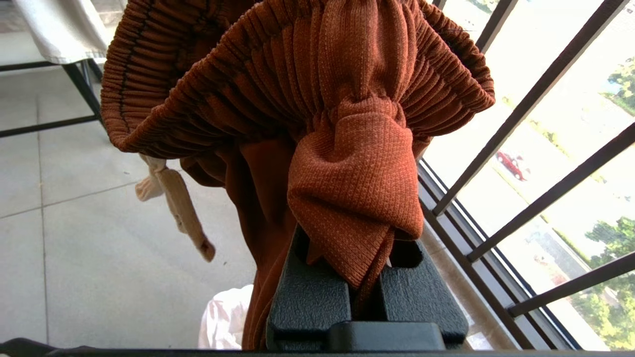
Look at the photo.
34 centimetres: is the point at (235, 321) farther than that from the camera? yes
